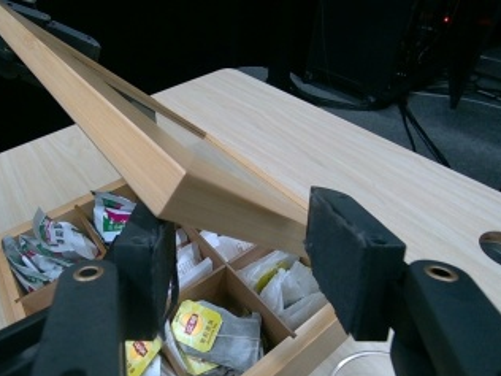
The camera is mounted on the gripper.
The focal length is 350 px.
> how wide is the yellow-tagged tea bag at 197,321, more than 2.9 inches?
no
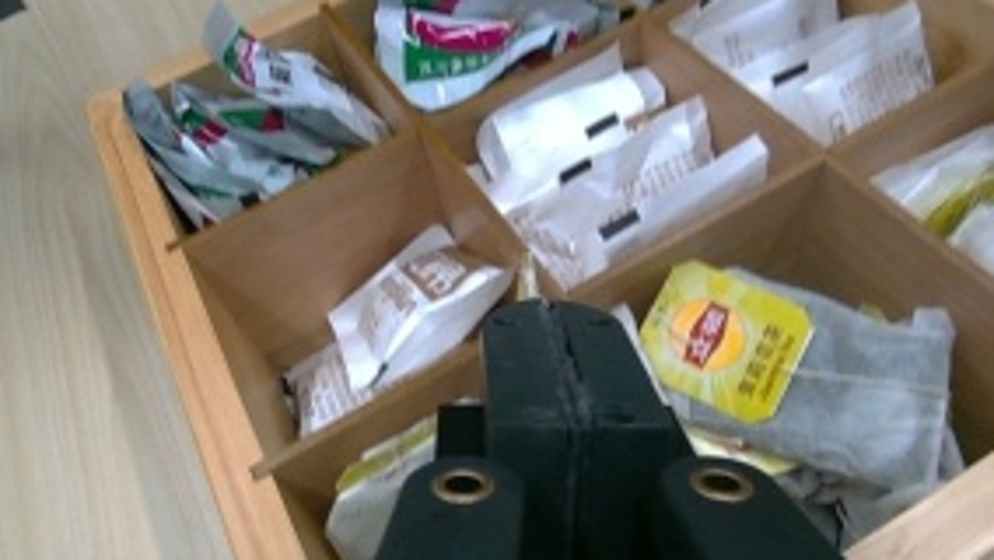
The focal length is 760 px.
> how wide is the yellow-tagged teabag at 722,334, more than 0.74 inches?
yes
